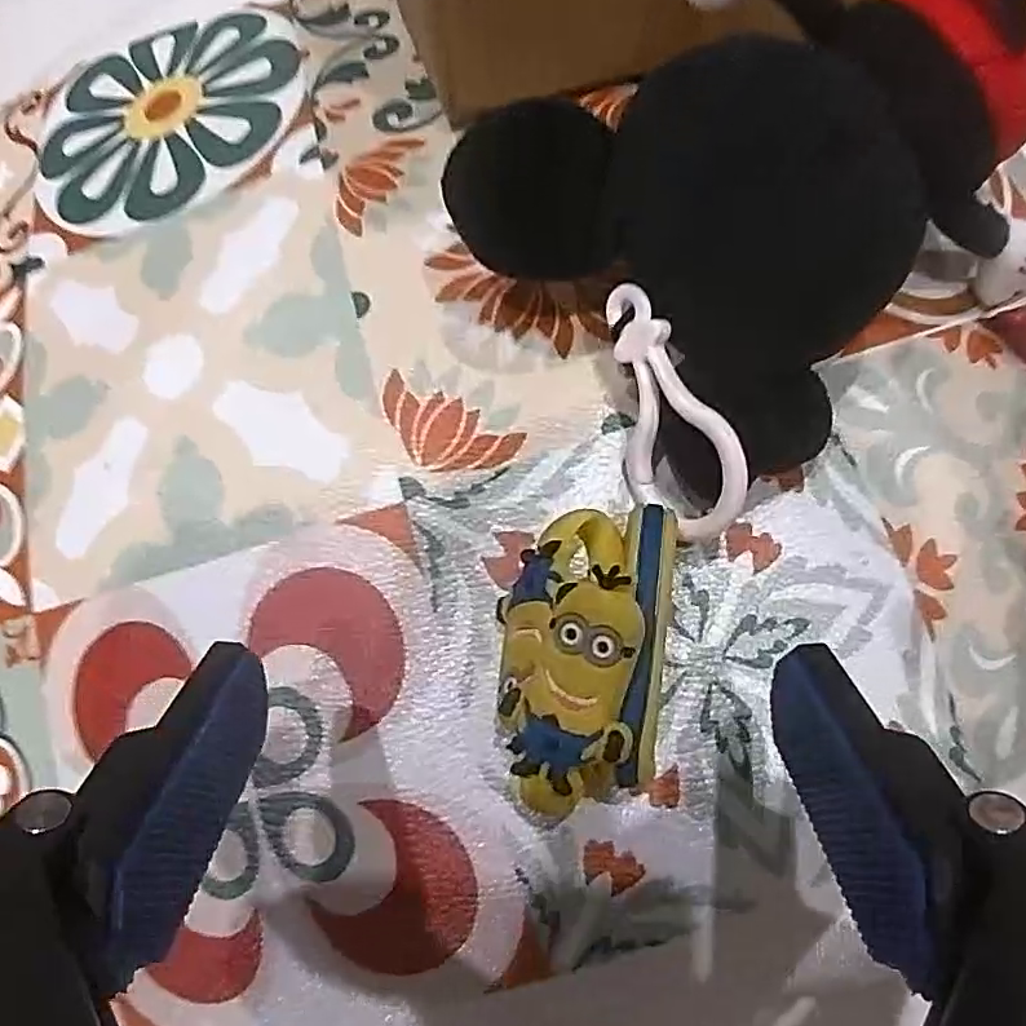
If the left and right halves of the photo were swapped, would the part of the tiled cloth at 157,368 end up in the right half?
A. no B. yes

B

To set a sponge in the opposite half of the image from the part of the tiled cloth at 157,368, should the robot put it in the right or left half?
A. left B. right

B

